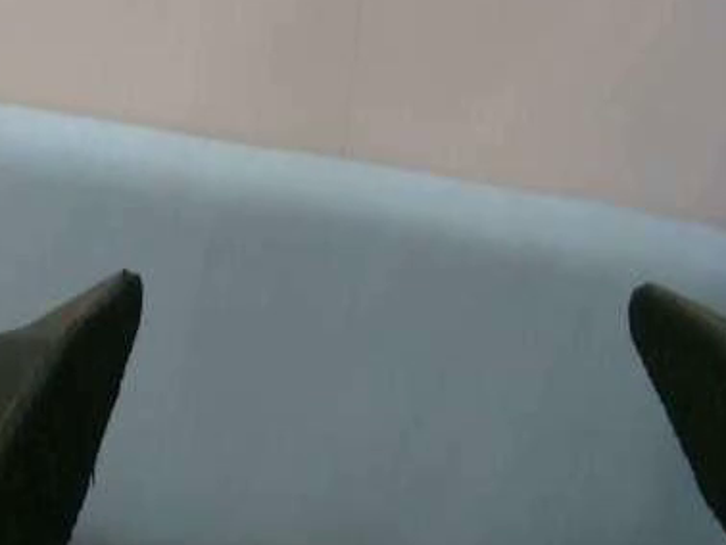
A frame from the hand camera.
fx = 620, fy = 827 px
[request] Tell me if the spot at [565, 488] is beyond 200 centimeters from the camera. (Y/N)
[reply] N
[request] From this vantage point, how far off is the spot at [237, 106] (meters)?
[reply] The spot at [237, 106] is at a depth of 0.721 meters.
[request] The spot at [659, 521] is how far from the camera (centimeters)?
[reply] Measured from the camera, the spot at [659, 521] is 80.5 centimeters away.
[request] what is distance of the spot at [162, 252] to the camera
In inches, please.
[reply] Relative to the camera, the spot at [162, 252] sits at a depth of 27.3 inches.
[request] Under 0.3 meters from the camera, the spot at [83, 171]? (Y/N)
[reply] N
